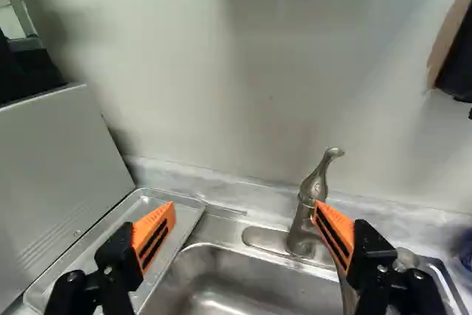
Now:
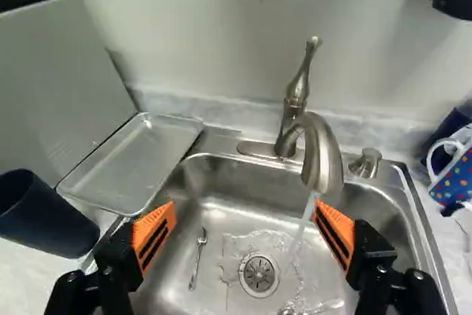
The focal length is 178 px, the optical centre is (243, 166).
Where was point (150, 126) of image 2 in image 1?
[147, 201]
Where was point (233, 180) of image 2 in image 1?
[237, 275]
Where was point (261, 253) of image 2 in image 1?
out of view
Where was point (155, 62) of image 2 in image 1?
[160, 141]
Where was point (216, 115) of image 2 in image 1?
[220, 194]
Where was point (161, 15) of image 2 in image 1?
[170, 103]
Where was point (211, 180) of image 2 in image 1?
[211, 272]
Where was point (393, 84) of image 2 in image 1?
[419, 177]
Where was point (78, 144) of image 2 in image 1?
[60, 236]
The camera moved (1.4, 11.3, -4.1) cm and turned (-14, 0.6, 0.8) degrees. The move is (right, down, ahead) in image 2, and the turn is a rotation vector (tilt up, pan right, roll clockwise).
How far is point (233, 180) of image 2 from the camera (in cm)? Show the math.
In image 1: (237, 275)
Lens distortion: small
Without the rotation = (237, 275) rotated by (14, -0.6, -0.8) degrees = (237, 222)
Shift in y = 222 - 180 = 42 px
Pixels from centre = 222 - 166 = 56 px
Depth = (focal length × move down - pixels from centre × move ahead) / shift = (178 × 11.3 - 56 × (-4.1)) / 42 = (2011.4 - (-229.6)) / 42 = 2241 / 42 = 53.4 cm
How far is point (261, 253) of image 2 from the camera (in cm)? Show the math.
In image 1: out of view, so can't triangulate
Estimated depth ≈ 52.6 cm
